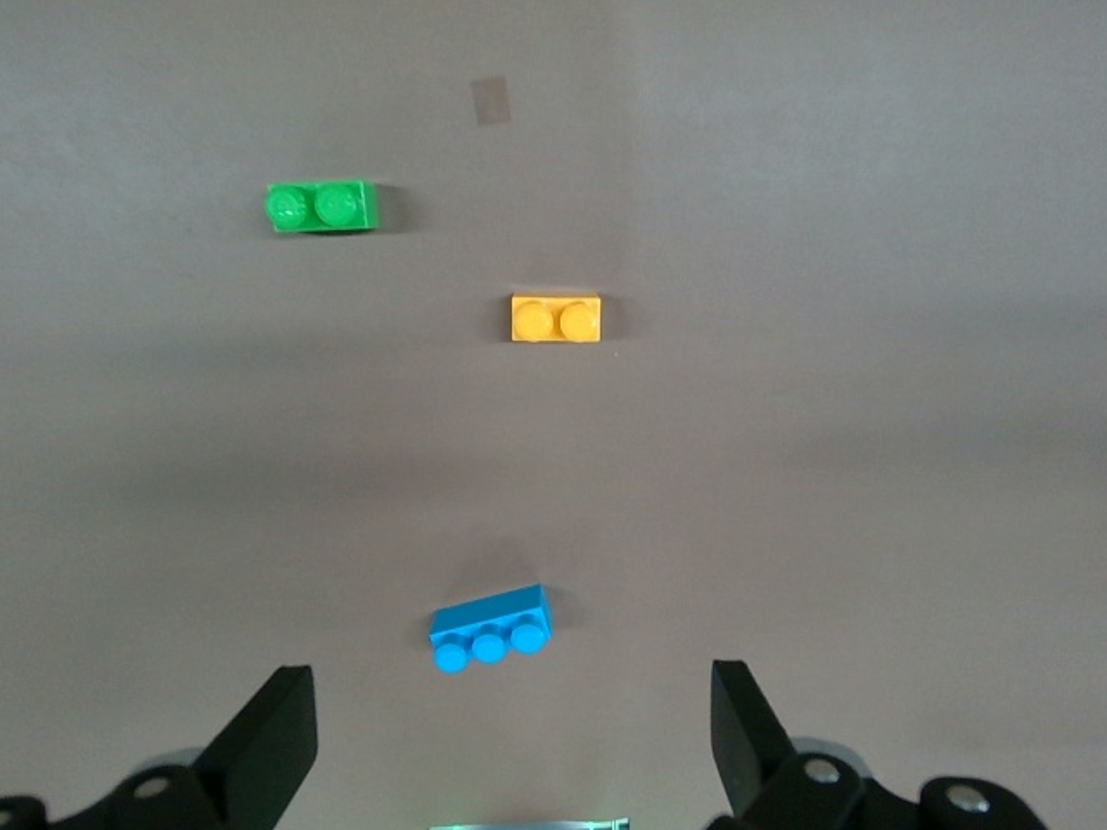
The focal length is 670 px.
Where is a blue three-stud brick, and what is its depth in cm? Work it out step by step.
Position in the image: (488, 626)
Edge pixels: (431, 645), (550, 614)
Size in the image = √((550 - 431)² + (645 - 614)²) = 123 px
True size ≈ 10.0 cm
Depth = focal length · true size / size in the image = 670 · 10.0 / 123 = 54.5 cm
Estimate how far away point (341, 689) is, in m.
0.60
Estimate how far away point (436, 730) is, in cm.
61.8
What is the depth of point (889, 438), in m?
0.55
